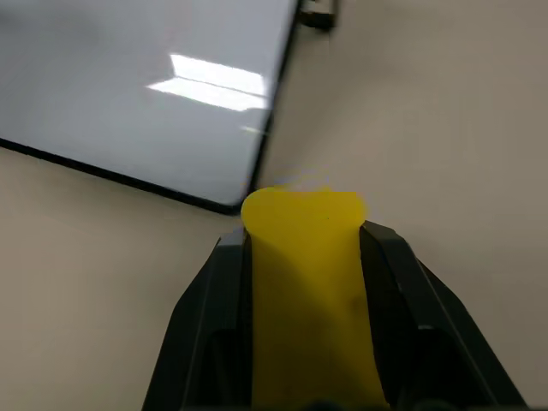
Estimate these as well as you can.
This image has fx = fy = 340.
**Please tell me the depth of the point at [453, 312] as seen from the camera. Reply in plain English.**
The z-distance from the camera to the point at [453, 312] is 6.3 centimetres.

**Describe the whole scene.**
A yellow object with a rounded end sits between the black jaws of a gripper at the bottom of the view. Beyond it is a plain beige surface, with a glossy grey panel edged in black at the upper left. Bright light reflects off the panel, and a small dark item is partly visible at the top edge.

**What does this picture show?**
A black gripper with a yellow object between its jaws is seen over a beige surface, near a shiny grey panel with a black border.

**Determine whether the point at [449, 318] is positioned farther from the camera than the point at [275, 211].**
no

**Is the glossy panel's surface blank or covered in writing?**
Blank, apart from reflected light

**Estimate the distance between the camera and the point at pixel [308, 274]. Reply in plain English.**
Looking through the camera, the point at pixel [308, 274] is about 8.8 centimetres away.

